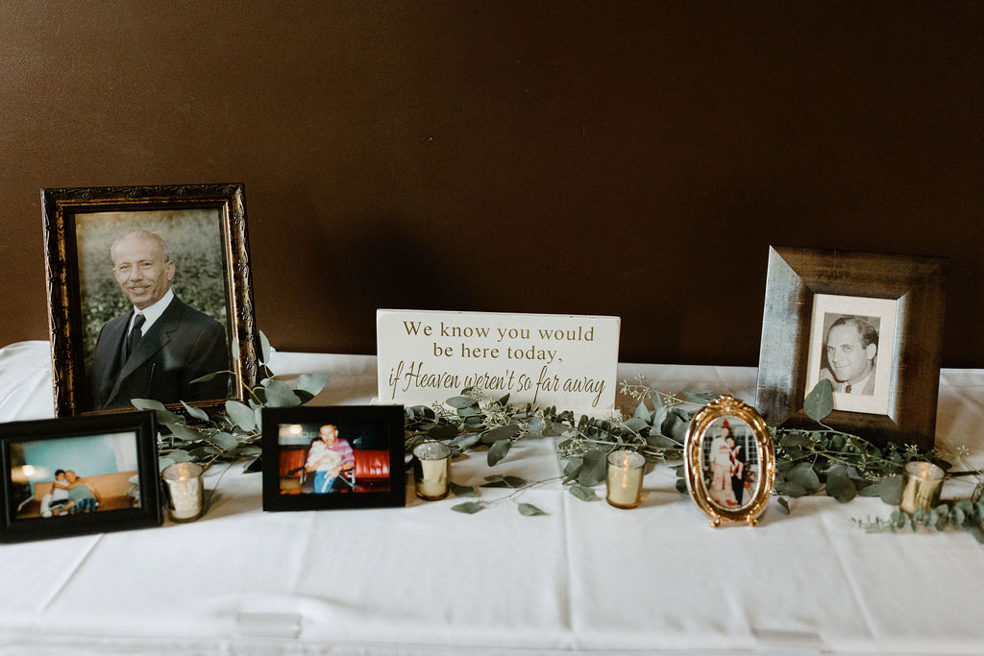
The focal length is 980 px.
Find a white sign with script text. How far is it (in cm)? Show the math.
Location: (498, 357)
Edge pixels: (378, 352), (616, 363)
Span in the image = √((616 - 378)² + (363 - 352)²) = 238 px
True span ≈ 31.1 cm
Distance from the camera = focal length · true span / span in the image = 980 · 31.1 / 238 = 128.1 cm
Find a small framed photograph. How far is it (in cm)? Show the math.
Location: (148, 296)
Edge pixels: (135, 188), (159, 400)
Span in the image = √((159 - 135)² + (400 - 188)²) = 213 px
True span ≈ 27.4 cm
Distance from the camera = focal length · true span / span in the image = 980 · 27.4 / 213 = 126.1 cm
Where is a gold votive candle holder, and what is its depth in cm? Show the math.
Location: (624, 478)
Edge pixels: (622, 507), (627, 449)
Span in the image = √((627 - 622)² + (507 - 449)²) = 58 px
True span ≈ 6.7 cm
Distance from the camera = focal length · true span / span in the image = 980 · 6.7 / 58 = 113.2 cm
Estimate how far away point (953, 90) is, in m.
1.374
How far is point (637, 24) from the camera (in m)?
1.359
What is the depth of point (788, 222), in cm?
143.0
